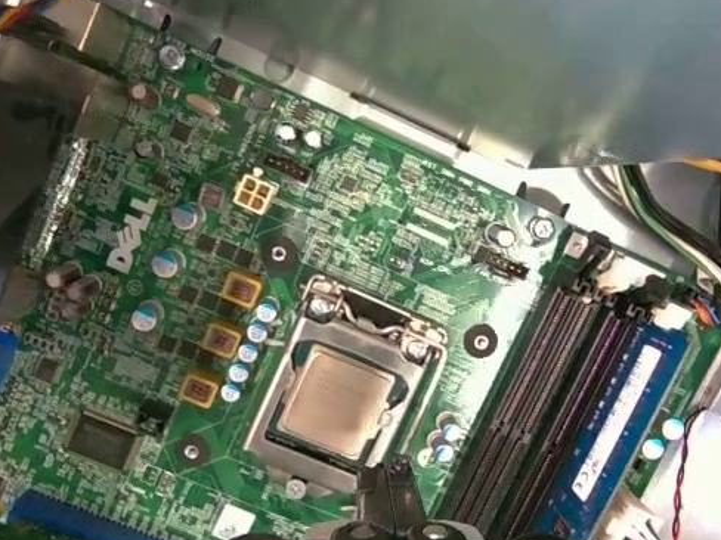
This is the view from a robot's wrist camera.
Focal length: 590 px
Input: Give me the range from the camera to pixel (x=70, y=284). In metres, please. A rough figure will do.
Output: roughly 0.18 m
Input: Give me the range from the camera to pixel (x=418, y=505). In metres, please. A rough figure will do.
Output: roughly 0.13 m
Input: Give me the range from the camera to pixel (x=475, y=253). In metres, please. A rough figure will do.
Output: roughly 0.20 m
Input: Give me the range from the camera to pixel (x=568, y=486). In metres, please. A rough figure will do.
Output: roughly 0.20 m
Input: Give me the range from the camera to pixel (x=212, y=77). In metres, please. A rough figure will do.
Output: roughly 0.18 m
Input: Give me the range from the camera to pixel (x=715, y=77). In metres, please. A rough figure will do.
Output: roughly 0.07 m
